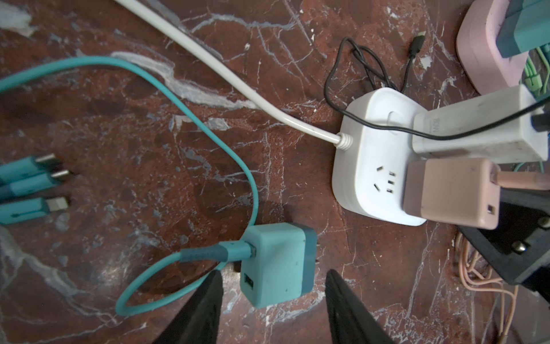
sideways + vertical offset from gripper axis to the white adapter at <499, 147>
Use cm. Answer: The sideways and vertical offset from the gripper's axis to the white adapter at <499, 147> is 14 cm to the right and 5 cm up.
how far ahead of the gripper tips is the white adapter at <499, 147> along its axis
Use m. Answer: The white adapter at <499, 147> lies ahead of the gripper tips, along the gripper axis, by 0.05 m.
